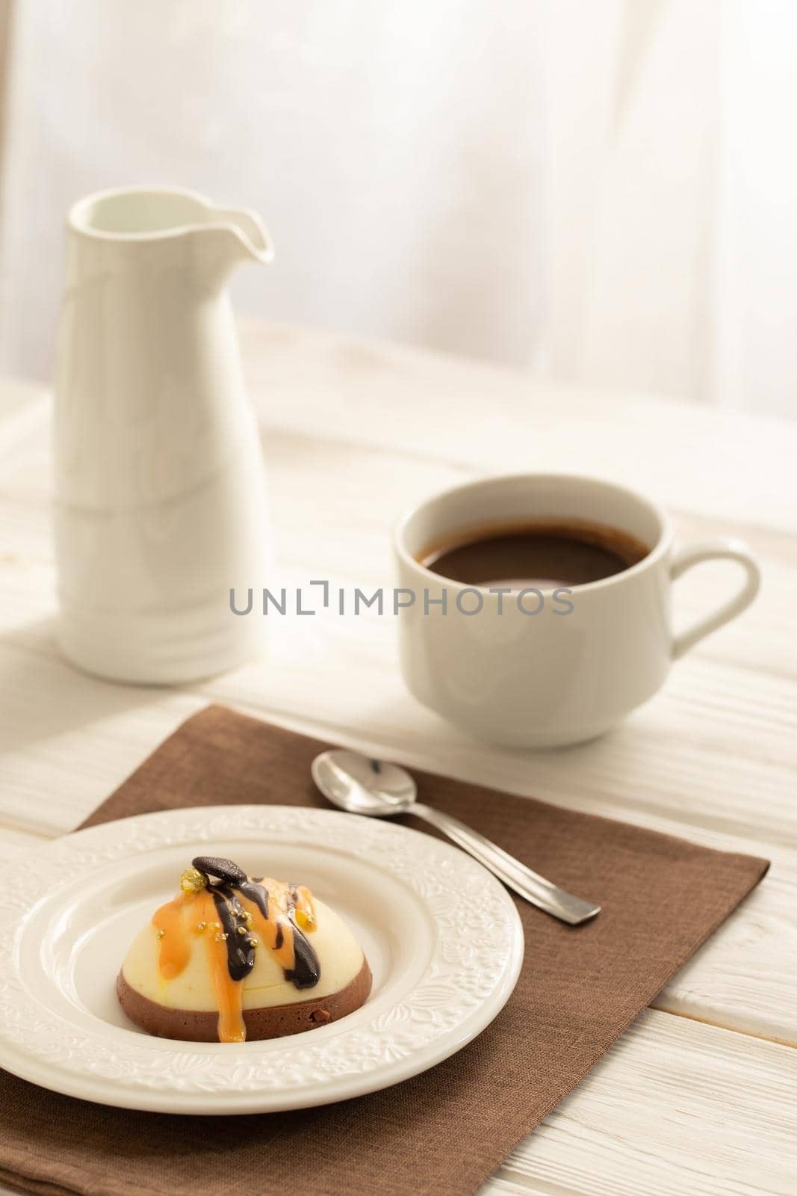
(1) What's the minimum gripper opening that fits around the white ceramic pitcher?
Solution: 6.9 centimeters
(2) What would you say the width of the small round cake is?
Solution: 6.5 centimeters
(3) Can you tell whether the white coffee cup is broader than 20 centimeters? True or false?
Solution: False
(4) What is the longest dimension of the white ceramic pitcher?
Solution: 16.8 centimeters
